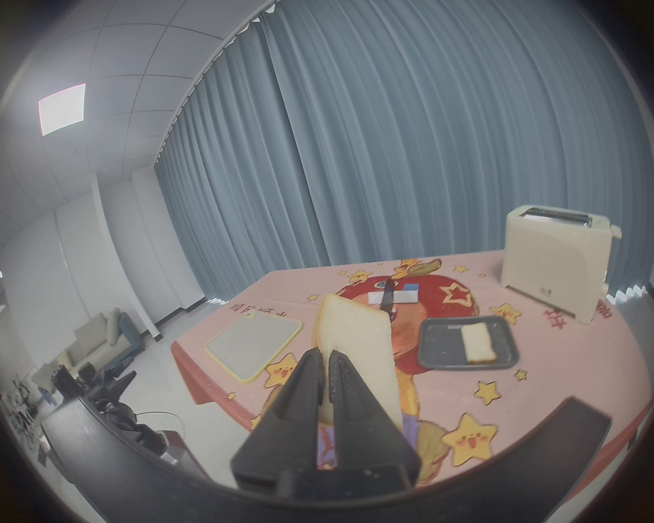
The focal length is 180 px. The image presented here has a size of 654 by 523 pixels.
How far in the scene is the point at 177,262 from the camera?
2.707 metres

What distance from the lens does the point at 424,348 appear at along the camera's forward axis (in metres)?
0.247

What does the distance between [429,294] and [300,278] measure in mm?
482

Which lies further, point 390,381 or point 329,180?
point 329,180

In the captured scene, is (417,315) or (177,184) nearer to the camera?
(417,315)

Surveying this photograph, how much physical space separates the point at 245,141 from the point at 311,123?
24.28 inches

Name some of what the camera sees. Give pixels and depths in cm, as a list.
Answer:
- pale bread slice (362, 341): 9.7 cm

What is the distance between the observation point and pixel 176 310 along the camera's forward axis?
9.165 feet

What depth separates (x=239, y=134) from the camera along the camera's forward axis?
3.961 ft

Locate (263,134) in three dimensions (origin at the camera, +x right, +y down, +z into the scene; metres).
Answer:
(-0.472, -0.938, 1.105)

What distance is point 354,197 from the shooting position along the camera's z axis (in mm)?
1077

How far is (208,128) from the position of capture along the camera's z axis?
1.361 meters

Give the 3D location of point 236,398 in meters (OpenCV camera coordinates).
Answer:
(-0.164, 0.246, 0.250)

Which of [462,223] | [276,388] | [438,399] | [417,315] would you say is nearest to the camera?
[438,399]

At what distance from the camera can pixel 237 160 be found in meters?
1.335

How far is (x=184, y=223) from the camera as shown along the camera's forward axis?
91.08 inches

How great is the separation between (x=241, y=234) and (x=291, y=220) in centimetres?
74.0

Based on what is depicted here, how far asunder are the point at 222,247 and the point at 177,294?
1.859m
